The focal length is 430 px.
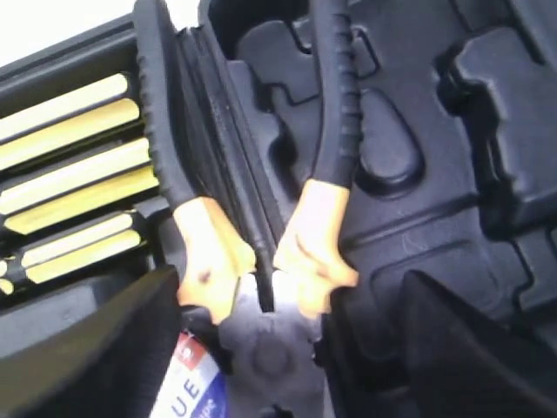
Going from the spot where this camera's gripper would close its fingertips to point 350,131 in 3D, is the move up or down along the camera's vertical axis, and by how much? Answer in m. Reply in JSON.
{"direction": "up", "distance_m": 0.050}

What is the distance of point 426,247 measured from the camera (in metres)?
0.14

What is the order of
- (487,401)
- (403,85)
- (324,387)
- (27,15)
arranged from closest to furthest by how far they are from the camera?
(487,401) → (324,387) → (403,85) → (27,15)

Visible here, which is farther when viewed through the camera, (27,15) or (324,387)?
(27,15)

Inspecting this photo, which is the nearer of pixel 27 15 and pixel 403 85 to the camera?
pixel 403 85

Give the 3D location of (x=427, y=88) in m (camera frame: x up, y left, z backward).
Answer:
(0.036, -0.052, -0.151)

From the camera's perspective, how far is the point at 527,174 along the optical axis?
0.12m

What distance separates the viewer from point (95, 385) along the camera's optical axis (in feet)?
0.21

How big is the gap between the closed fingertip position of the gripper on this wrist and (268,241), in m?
0.02

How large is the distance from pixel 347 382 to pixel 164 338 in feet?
0.19

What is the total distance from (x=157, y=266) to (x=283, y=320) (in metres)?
0.06

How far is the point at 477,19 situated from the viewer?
0.16 metres

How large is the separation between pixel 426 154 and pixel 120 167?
0.10 metres

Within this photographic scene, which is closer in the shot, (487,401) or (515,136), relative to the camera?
(487,401)

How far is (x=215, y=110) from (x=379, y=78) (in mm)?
61

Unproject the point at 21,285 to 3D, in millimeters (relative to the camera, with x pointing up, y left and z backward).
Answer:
(-32, 87, -147)

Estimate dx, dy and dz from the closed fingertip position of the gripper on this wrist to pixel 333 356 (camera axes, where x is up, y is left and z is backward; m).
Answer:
(-0.014, -0.014, -0.004)

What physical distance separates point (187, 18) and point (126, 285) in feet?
0.37

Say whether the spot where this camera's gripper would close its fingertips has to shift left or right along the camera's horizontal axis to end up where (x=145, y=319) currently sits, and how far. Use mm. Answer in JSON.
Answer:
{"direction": "left", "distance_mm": 28}

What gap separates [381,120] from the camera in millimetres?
146

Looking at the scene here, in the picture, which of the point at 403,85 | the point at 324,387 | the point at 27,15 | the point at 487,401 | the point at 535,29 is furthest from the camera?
the point at 27,15

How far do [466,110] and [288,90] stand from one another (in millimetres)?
62

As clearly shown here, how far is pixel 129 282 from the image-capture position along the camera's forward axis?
14.9cm

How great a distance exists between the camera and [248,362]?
0.12 m

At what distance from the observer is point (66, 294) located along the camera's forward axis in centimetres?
14.2

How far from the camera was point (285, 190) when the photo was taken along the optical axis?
136 mm

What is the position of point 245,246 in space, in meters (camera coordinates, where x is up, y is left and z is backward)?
(-0.015, 0.009, -0.120)
